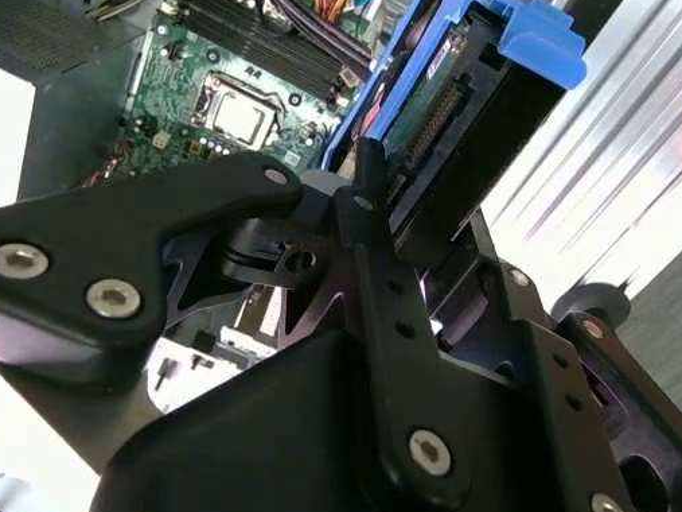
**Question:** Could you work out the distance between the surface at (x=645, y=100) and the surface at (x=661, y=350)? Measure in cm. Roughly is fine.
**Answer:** 151

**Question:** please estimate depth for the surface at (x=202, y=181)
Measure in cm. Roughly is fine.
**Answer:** 10

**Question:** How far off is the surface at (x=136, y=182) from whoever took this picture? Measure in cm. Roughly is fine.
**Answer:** 9

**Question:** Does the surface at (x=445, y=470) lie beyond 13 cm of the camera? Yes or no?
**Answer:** No

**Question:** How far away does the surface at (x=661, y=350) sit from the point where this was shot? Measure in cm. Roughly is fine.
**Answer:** 165

